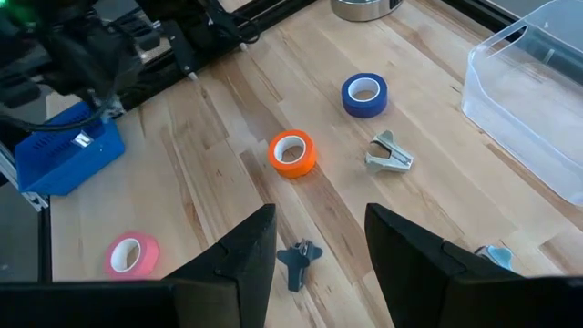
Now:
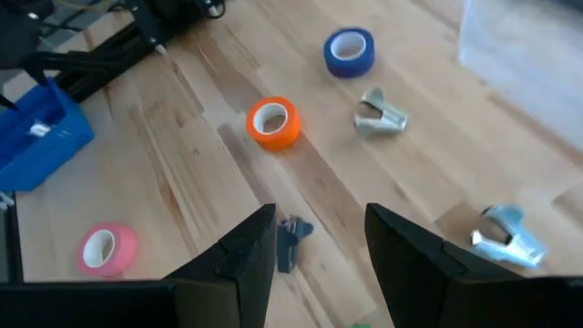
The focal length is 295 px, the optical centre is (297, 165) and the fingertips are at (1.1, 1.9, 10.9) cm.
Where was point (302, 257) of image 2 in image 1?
[311, 278]
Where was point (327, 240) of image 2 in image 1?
[334, 264]
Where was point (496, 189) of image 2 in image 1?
[489, 231]
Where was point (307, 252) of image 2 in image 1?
[316, 274]
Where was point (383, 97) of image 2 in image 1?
[392, 138]
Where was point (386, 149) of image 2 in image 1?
[392, 186]
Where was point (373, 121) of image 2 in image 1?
[382, 160]
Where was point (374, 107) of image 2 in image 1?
[384, 147]
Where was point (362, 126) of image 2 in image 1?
[371, 163]
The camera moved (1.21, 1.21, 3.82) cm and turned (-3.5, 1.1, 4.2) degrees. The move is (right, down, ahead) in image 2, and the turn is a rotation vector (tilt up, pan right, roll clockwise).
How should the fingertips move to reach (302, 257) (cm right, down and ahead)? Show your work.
Same point in image 1: (311, 278)
Lens distortion: small, but the shift is too small to rely on once the turn is undone
Estimated depth ≈ 30.1 cm
Right of the camera = (x − centre x) × depth / focal length = (302 − 297) × 30.1 / 295 = 0.5 cm
Down from the camera = (y − centre y) × depth / focal length = (257 − 165) × 30.1 / 295 = 9.4 cm
From the fingertips = (right, down, depth) − fingertips = (0.5, 9.4, 30.1) − (1.1, 1.9, 10.9) = (-0.6, 7.5, 19.2) cm
If I closed now, would that point be between the fingertips? no
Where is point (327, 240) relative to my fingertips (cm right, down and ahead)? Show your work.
Same point in image 1: (334, 264)
Lens distortion: small
With the camera's turn undone = (334, 264) rotated by (3.5, -1.1, -4.2) degrees = (334, 241)
Shift in x = 334 − 327 = 7 px, too small to triangulate
Estimated depth ≈ 30.2 cm
Right of the camera = (x − centre x) × depth / focal length = (327 − 297) × 30.2 / 295 = 3.1 cm
Down from the camera = (y − centre y) × depth / focal length = (240 − 165) × 30.2 / 295 = 7.7 cm
From the fingertips = (right, down, depth) − fingertips = (3.1, 7.7, 30.2) − (1.1, 1.9, 10.9) = (2.0, 5.8, 19.3) cm
If I closed now, would that point be between the fingertips? no
